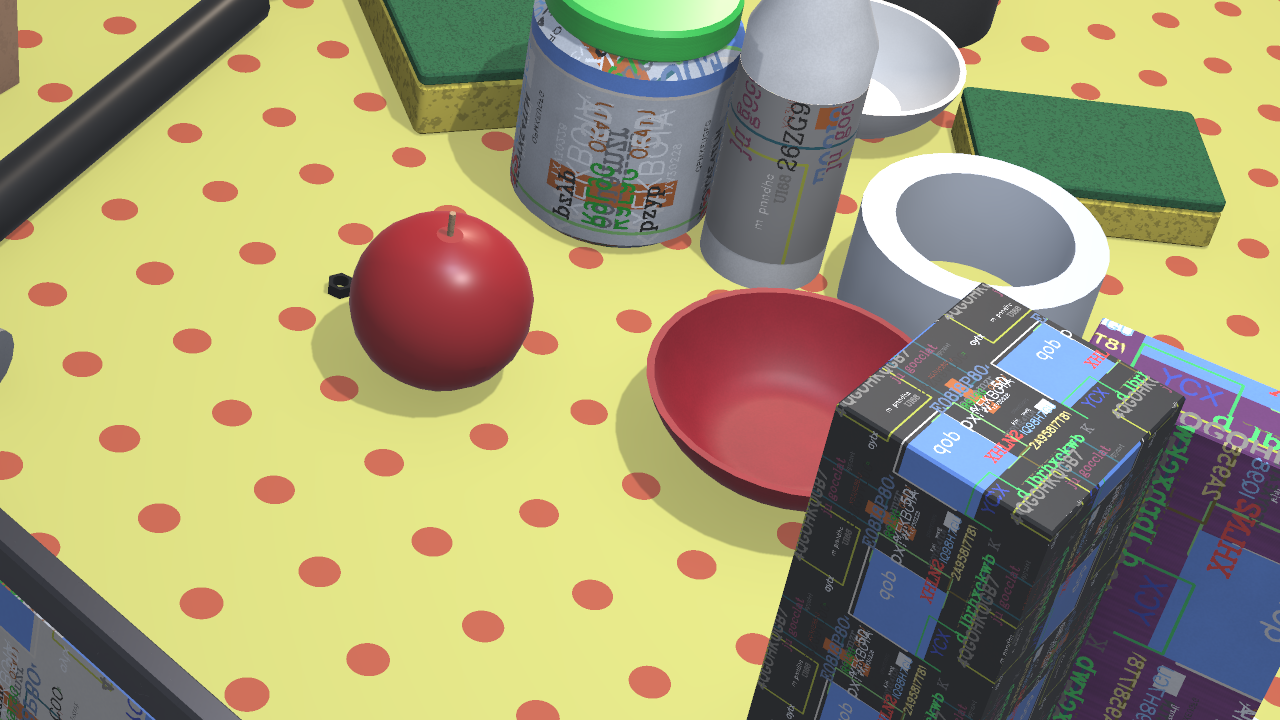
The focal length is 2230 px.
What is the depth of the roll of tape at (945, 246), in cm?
90.3
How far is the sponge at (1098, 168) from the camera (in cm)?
100.5
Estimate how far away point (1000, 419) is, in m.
0.612
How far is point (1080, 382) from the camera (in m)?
0.629
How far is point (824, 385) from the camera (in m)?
0.895
